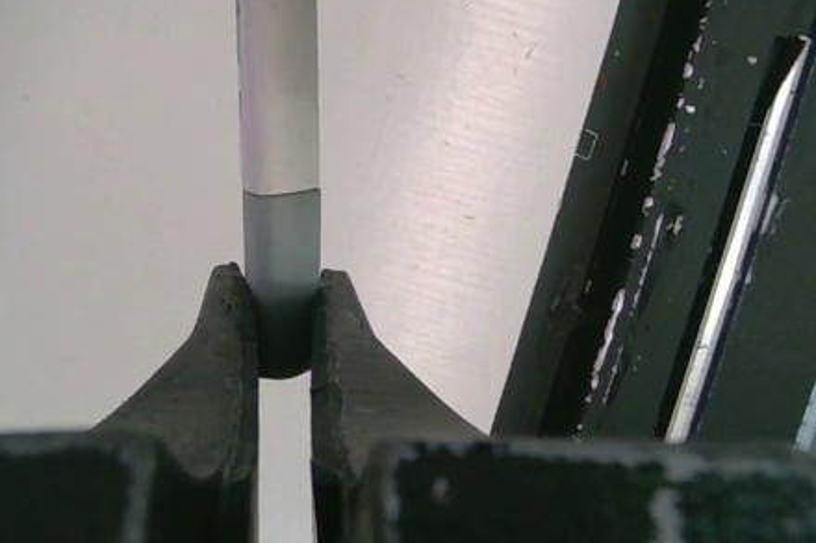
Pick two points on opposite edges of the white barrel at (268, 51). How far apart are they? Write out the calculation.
Physical span ≈ 1.2 cm
Opposite edges: (237, 52), (315, 50)
Span in pixels = √((315 - 237)² + (52 - 50)²) = 78 px
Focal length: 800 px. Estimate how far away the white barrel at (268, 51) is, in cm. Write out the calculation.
Depth = focal length · physical span / span in pixels = 800 · 1.2 / 78 = 12.3 cm
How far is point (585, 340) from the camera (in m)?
0.37
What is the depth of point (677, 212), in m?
0.37
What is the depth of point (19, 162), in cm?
30.9
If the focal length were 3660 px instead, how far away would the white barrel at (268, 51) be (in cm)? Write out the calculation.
Depth = focal length · physical span / span in pixels = 3660 · 1.2 / 78 = 56.3 cm
